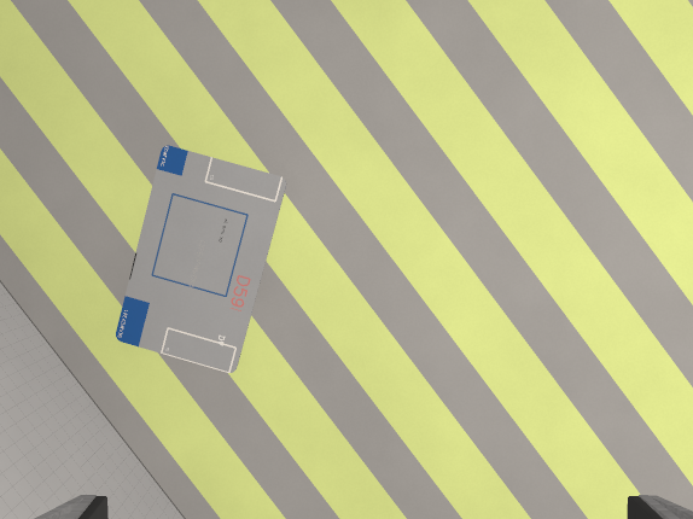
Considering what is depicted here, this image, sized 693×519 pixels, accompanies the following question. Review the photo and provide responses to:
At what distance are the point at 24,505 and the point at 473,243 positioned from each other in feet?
1.706

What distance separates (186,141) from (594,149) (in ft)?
0.541

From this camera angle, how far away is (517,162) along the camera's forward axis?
0.646 feet

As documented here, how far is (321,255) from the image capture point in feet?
0.656

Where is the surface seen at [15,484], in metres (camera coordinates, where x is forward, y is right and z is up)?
(0.471, -0.331, -0.225)

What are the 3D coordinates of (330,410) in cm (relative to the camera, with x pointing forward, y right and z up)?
(20.7, -0.7, -6.4)

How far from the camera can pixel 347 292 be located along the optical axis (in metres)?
0.202

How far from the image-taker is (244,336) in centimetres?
20.2

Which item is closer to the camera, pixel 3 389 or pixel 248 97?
pixel 248 97

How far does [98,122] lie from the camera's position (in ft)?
0.634

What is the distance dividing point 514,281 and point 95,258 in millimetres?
175

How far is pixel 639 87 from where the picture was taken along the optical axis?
0.194 metres

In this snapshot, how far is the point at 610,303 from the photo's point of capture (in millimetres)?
203

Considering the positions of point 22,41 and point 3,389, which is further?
point 3,389

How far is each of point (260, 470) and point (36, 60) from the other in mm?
197

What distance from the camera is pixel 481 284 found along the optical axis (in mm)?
202
